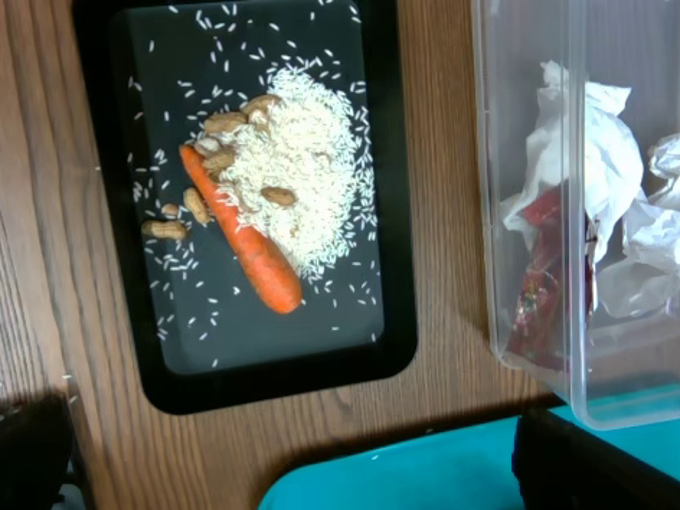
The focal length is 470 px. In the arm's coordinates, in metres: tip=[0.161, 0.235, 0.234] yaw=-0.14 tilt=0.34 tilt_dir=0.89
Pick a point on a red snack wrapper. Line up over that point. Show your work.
Red snack wrapper: at (546, 274)
Going straight down, the gripper lands at: (230, 254)
Error right in the picture ~ 0.204 m
Error up in the picture ~ -0.008 m
Picture right, in the arm's axes = (cos(yaw), sin(yaw)) = (cos(-0.14), sin(-0.14)) = (0.990, -0.140)
Picture up, in the arm's axes = (-sin(yaw), cos(yaw)) = (0.140, 0.990)
Move = error right * picture right + error up * picture up = 0.204 * (0.990, -0.140) + (-0.008) * (0.140, 0.990) = (0.201, -0.036) m
New position = tip + move = (0.161, 0.235) + (0.201, -0.036) = (0.362, 0.199) m
Length of the move = sqrt(0.201**2 + (-0.036)**2) = 0.204 m
Lined up before moving (within 0.02 m)? 0.204 >= 0.02, so no
